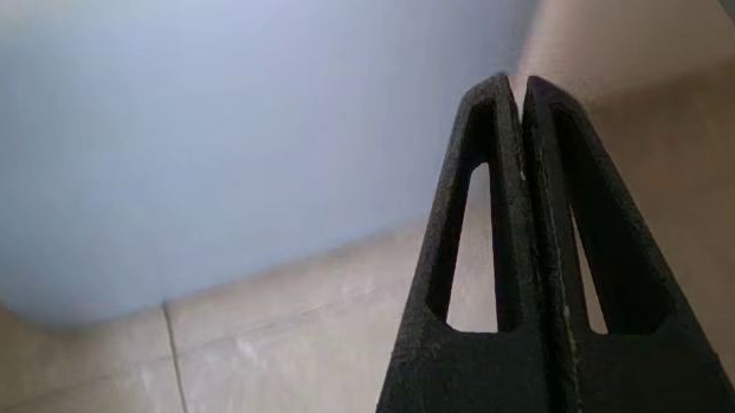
Can you estimate how far the point at column 28, row 410 is from the point at column 199, row 350? (Unit: cm) A rough figure will do.

23 cm.

Give the 3D distance separating the point at column 134, row 44 and the point at column 176, row 366. (Unit: cm) A rough figure will do.

62 cm.

Can you tell if the point at column 134, row 44 is more than 30 cm away from the camera?

Yep.

From this vantage point, how far off is the point at column 644, row 113? (Unit: cm) A rough figure will do.

127 cm.

Could you work out the distance between the point at column 685, row 14 and the point at column 644, row 113? (Unit: cm) A rough figure will do.

30 cm.

What depth would a depth sensor at the camera report for the point at column 176, row 366? (Unit: cm) A rough figure will do.

112 cm.

Tell me how far into the scene the point at column 28, row 410 sits, measured from the camera. (Unit: cm) A rough figure will do.

110 cm.

What's the camera's distance to the point at column 199, row 350? (Unit: cm) A rough figure will do.

113 cm.

